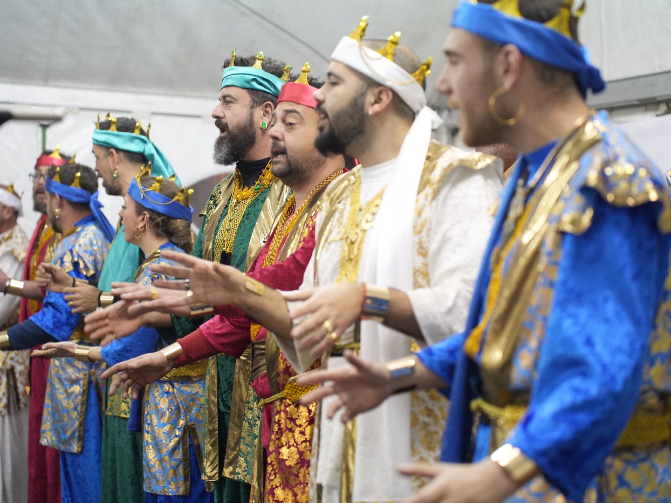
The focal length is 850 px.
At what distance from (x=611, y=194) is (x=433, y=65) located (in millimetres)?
5567

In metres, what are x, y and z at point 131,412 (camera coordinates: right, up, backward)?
(-1.01, -0.80, -4.18)

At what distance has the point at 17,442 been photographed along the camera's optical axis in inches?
236

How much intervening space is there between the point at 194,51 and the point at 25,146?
165cm

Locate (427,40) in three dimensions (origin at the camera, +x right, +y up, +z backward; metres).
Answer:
(0.77, 1.76, -7.05)

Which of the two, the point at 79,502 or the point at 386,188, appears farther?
the point at 79,502

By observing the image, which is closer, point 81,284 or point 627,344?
point 627,344

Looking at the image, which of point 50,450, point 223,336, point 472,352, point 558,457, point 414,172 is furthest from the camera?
point 50,450

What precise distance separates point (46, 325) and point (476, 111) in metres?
3.81

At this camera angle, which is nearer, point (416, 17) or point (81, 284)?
point (81, 284)

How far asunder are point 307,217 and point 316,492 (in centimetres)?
108

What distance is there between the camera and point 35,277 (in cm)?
588

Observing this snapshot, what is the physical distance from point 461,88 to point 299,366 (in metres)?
1.08

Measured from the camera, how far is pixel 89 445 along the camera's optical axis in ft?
16.2

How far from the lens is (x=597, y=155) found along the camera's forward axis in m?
1.45

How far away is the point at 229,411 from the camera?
12.4ft

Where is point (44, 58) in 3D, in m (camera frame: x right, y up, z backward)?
(-2.41, 1.59, -6.97)

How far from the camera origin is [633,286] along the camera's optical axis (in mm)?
1368

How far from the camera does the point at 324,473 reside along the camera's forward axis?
226 centimetres

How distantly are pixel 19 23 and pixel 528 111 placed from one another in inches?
243

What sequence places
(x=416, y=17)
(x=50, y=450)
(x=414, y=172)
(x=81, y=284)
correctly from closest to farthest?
(x=414, y=172) < (x=81, y=284) < (x=50, y=450) < (x=416, y=17)

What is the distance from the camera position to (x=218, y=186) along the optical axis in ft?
14.4

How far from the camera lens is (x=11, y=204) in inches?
260
